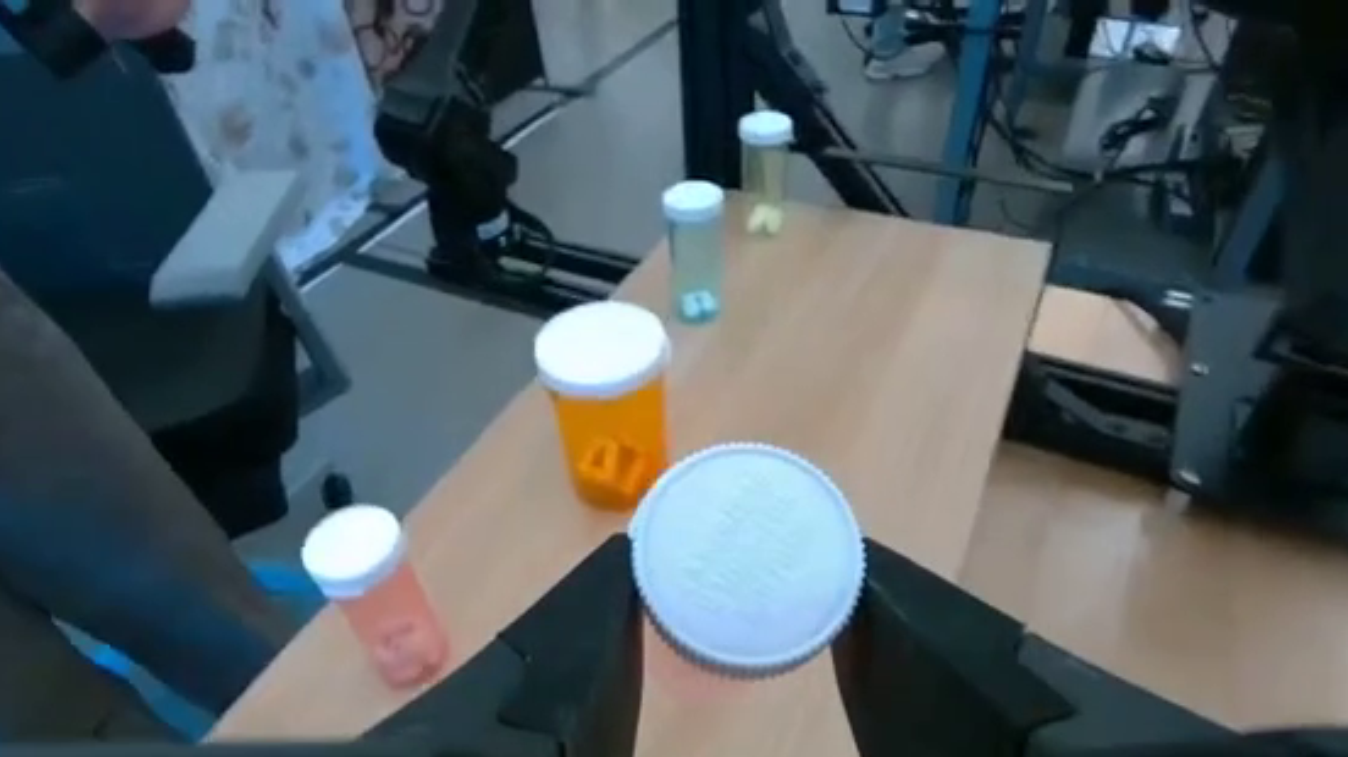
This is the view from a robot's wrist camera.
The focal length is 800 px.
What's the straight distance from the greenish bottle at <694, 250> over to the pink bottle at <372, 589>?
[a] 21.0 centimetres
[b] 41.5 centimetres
[a] 21.0 centimetres
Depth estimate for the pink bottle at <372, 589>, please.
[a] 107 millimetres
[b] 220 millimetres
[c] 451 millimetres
[b] 220 millimetres
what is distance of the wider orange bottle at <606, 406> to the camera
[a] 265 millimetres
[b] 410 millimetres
[a] 265 millimetres
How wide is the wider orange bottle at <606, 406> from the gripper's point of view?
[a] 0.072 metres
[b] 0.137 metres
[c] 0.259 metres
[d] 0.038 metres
[d] 0.038 metres
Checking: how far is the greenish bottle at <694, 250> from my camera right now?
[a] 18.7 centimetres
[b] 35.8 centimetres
[b] 35.8 centimetres
